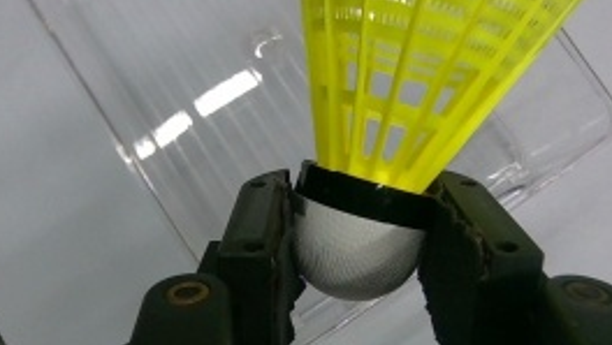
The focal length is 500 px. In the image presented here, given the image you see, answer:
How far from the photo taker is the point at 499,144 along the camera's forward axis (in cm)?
25.5

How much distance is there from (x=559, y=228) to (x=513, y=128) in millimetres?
55

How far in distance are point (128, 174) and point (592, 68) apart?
0.24 m

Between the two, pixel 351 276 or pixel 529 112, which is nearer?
pixel 351 276

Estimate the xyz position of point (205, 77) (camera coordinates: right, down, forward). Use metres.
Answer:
(-0.051, -0.048, 0.260)

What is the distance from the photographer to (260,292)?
0.07m

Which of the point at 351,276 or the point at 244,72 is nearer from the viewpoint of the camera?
the point at 351,276

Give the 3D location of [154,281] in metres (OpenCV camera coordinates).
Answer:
(-0.074, 0.054, 0.245)

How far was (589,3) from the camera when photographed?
26.9 centimetres

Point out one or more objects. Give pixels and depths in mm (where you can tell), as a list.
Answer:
- yellow skirt (434, 24)
- bin (168, 59): 261 mm

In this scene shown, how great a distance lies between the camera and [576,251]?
247 millimetres

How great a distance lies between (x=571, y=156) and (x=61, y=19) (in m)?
0.27

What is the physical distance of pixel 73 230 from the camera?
0.815ft

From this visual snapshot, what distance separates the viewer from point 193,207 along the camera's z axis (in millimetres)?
250

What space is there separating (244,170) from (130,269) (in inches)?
2.92

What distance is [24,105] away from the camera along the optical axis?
10.13 inches

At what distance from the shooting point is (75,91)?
0.848 ft
